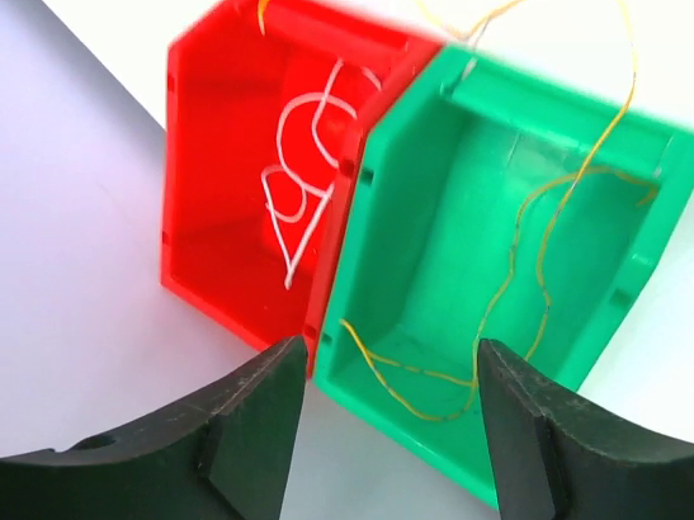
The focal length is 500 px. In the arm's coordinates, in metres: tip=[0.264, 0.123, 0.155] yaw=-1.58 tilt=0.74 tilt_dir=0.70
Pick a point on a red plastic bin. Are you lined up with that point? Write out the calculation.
Red plastic bin: at (235, 76)
Where the gripper would land if lowered vertically: (534, 241)
Gap right in the image ≈ -0.157 m
Gap up in the image ≈ 0.085 m
Image right, in the arm's axes = (cos(yaw), sin(yaw)) = (cos(-1.58), sin(-1.58)) = (-0.009, -1.000)
Image up, in the arm's axes = (-sin(yaw), cos(yaw)) = (1.000, -0.009)
Move = gap right * image right + gap up * image up = -0.157 * (-0.009, -1.000) + 0.085 * (1.000, -0.009) = (0.086, 0.156) m
Target = tip + move = (0.264, 0.123) + (0.086, 0.156) = (0.350, 0.279) m
Length of the move = sqrt(0.086^2 + 0.156^2) = 0.178 m
Lined up (within 0.02 m)? 0.178 >= 0.02, so no
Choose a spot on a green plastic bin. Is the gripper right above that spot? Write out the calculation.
Green plastic bin: at (466, 145)
Where the gripper would land if lowered vertically: (534, 241)
Gap right in the image ≈ -0.039 m
Gap up in the image ≈ 0.049 m
Image right, in the arm's axes = (cos(yaw), sin(yaw)) = (cos(-1.58), sin(-1.58)) = (-0.009, -1.000)
Image up, in the arm's axes = (-sin(yaw), cos(yaw)) = (1.000, -0.009)
Move = gap right * image right + gap up * image up = -0.039 * (-0.009, -1.000) + 0.049 * (1.000, -0.009) = (0.049, 0.039) m
Target = tip + move = (0.264, 0.123) + (0.049, 0.039) = (0.313, 0.162) m
Length of the move = sqrt(0.049^2 + 0.039^2) = 0.063 m
Lined up (within 0.02 m)? 0.063 >= 0.02, so no
